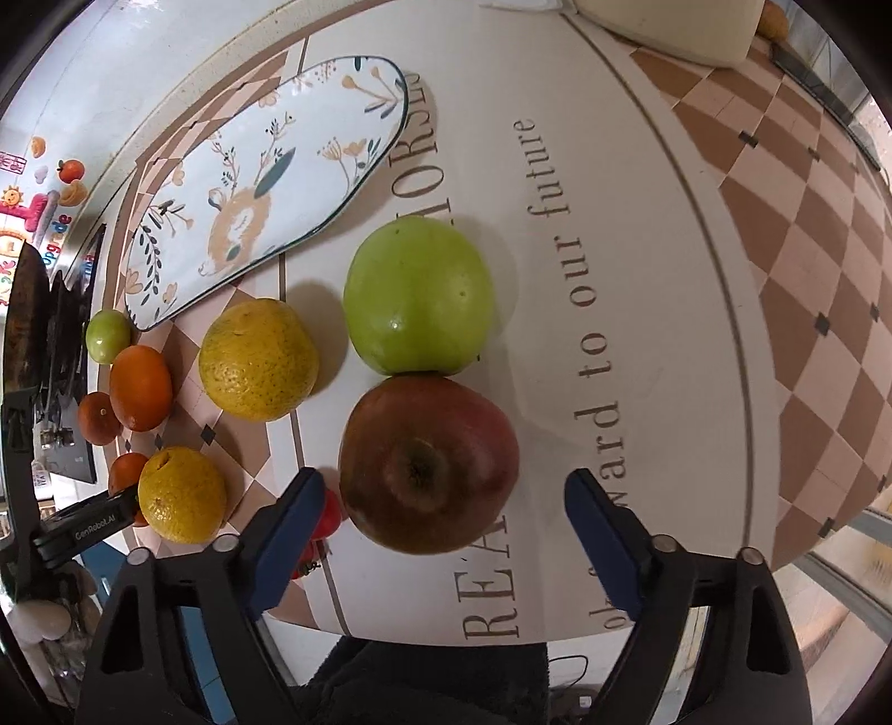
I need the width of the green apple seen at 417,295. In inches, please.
2.1 in
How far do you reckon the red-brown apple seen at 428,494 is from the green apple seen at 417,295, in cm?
6.0 cm
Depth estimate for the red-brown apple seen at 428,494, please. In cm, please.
9.2 cm
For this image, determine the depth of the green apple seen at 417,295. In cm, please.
10.5 cm
